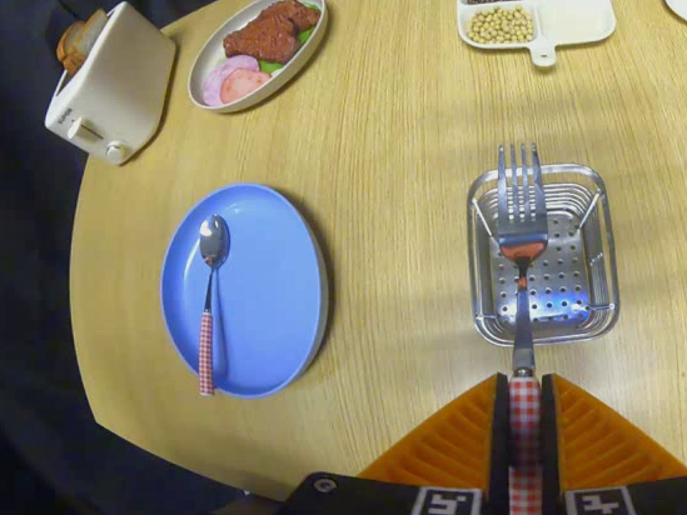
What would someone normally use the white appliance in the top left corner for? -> Toasting bread.
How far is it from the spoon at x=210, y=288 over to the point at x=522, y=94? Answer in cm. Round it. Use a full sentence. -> The actual distance between the spoon at x=210, y=288 and the point at x=522, y=94 is close to 35 centimetres.
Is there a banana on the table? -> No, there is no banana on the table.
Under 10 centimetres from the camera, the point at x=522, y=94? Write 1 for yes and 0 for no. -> 0
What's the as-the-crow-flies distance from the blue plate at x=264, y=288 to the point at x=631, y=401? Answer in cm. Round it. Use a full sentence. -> Taking depth into account, the blue plate at x=264, y=288 and the point at x=631, y=401 are 32 centimetres apart.
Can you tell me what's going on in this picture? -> A gripper with orange fingers holds a fork over a metal basket on a wooden table, with a spoon on a blue plate, a toaster and some dishes of food nearby.
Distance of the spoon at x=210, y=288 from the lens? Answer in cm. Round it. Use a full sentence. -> The spoon at x=210, y=288 is at a depth of 39 centimetres.
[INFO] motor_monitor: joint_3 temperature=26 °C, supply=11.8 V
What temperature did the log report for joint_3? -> The log reported 26 °C for joint_3.
